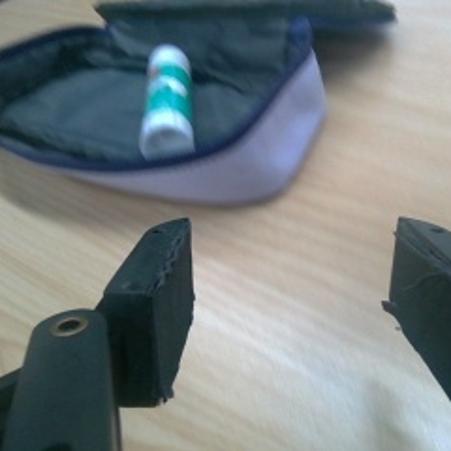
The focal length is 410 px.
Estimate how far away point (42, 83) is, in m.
0.29
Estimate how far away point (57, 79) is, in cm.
29.6
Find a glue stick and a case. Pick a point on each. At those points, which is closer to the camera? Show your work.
Glue stick: pixel (166, 98), depth: about 21.0 cm
Case: pixel (237, 173), depth: about 17.8 cm
Compare the depths: 17.8 < 21.0
Answer: case
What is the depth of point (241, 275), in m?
0.17
